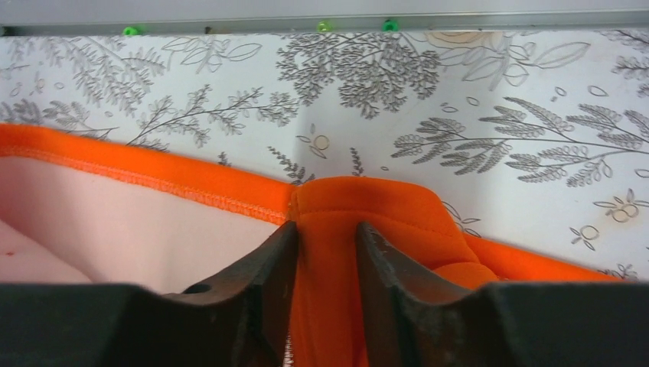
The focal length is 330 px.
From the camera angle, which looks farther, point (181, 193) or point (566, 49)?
point (181, 193)

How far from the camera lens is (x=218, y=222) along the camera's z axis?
0.174 meters

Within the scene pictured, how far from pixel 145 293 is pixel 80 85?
0.761 ft

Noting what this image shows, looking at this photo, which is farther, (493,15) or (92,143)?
(92,143)

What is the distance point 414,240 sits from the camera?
0.452 feet

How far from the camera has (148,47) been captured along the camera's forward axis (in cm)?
19.5

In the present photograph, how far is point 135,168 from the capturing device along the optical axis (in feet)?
0.608

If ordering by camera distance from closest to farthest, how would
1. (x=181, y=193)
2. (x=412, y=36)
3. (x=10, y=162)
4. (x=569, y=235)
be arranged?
(x=569, y=235) < (x=412, y=36) < (x=181, y=193) < (x=10, y=162)

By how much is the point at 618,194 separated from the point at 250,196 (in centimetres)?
15.8

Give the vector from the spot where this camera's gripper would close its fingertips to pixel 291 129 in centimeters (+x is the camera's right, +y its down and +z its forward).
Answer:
(-1.7, -4.8, 1.9)

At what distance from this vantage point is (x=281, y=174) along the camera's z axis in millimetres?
168

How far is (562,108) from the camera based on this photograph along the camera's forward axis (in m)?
0.137

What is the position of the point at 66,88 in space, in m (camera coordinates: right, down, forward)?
(-0.168, -0.064, 0.211)

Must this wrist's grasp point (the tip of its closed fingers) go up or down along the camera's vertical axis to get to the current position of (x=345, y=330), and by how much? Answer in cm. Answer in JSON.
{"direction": "down", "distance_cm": 4.2}

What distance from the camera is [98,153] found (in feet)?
0.624

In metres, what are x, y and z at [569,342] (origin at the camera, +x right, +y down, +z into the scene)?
(0.023, 0.015, 0.031)

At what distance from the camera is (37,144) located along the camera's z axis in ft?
0.650

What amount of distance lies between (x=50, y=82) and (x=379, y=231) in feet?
0.769

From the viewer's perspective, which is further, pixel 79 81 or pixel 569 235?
pixel 79 81

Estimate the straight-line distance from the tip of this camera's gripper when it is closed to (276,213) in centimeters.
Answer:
2.8

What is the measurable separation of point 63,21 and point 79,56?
0.052 metres

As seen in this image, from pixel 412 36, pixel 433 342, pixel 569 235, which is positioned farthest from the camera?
pixel 412 36

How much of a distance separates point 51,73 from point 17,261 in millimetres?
122

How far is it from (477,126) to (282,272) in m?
0.104

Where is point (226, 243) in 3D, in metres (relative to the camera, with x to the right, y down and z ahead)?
(-0.053, 0.029, 0.172)

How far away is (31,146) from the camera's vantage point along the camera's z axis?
19.9 cm

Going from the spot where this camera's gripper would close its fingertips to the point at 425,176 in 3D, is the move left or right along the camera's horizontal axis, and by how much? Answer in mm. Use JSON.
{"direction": "right", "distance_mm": 45}
